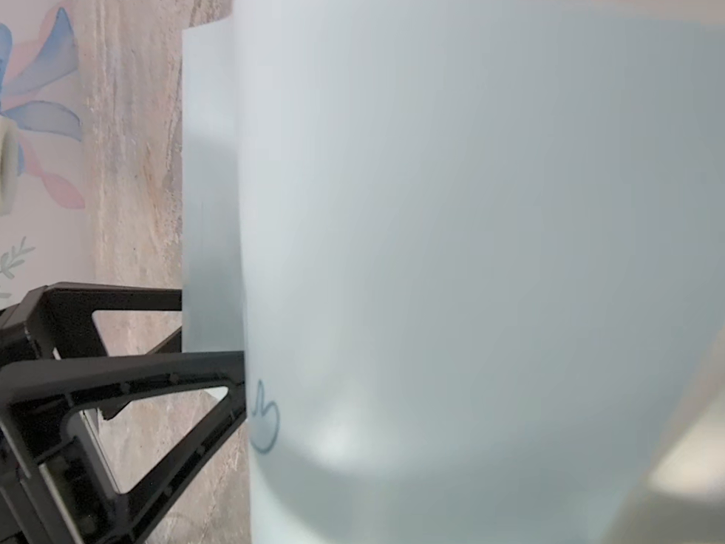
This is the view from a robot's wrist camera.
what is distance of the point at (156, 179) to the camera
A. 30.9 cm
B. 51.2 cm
A. 30.9 cm
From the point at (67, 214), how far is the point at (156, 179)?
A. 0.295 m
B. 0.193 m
A. 0.295 m
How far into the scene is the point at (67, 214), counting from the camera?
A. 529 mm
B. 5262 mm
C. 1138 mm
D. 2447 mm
A. 529 mm
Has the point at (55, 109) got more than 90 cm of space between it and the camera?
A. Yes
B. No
B. No
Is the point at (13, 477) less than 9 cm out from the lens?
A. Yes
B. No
B. No
